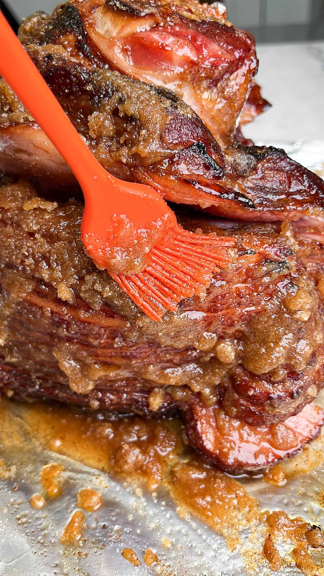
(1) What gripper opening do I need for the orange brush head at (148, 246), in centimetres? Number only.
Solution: 4
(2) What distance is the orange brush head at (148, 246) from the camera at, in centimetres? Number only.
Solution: 33
